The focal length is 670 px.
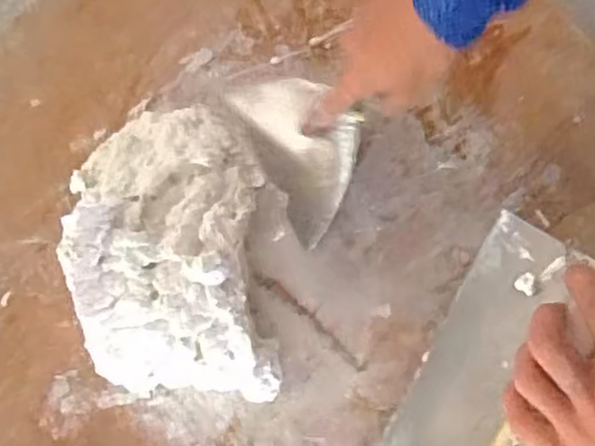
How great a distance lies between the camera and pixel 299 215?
0.53 meters

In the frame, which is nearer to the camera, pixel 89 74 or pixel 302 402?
pixel 302 402

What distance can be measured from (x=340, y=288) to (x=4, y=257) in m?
0.26

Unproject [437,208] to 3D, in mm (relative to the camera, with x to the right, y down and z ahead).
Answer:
(113, -11, 526)

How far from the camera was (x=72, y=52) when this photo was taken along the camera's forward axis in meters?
0.60

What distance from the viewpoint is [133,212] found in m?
0.49

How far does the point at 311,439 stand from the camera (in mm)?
481

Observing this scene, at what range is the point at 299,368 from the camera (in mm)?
497

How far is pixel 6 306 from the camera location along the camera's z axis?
53.7cm

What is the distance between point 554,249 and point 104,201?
310 millimetres

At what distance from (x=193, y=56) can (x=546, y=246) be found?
34.7 cm

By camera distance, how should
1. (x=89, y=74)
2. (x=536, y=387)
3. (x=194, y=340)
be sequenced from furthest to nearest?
(x=89, y=74) > (x=194, y=340) > (x=536, y=387)

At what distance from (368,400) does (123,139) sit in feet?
0.90

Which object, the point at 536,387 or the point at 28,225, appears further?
the point at 28,225

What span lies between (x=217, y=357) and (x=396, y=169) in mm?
205

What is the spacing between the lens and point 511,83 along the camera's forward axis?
551mm

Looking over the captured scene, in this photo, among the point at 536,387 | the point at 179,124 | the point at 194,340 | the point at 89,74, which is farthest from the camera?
the point at 89,74

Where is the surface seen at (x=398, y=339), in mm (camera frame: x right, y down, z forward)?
(77, 88, 495)

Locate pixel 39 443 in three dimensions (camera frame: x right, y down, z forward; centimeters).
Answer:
(-18.4, 16.0, 50.3)

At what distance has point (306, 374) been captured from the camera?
49.5cm

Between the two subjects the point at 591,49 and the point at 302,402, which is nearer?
the point at 302,402

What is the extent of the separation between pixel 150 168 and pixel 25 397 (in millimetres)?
192

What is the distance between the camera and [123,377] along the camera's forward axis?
0.48m
